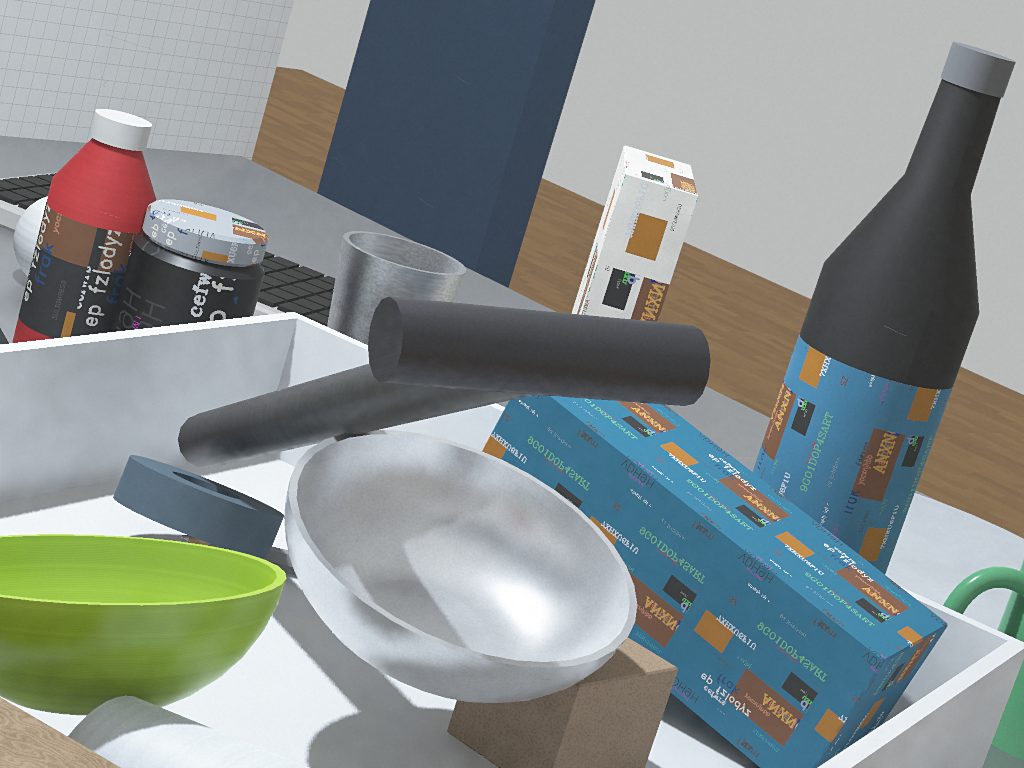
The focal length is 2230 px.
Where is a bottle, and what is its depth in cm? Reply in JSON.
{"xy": [88, 232], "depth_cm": 115.3}
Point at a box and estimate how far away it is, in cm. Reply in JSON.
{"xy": [729, 578], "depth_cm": 91.7}
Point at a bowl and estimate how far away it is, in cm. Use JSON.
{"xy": [124, 637], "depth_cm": 66.2}
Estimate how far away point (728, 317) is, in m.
5.451
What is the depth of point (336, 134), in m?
3.530
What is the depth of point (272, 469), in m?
1.110
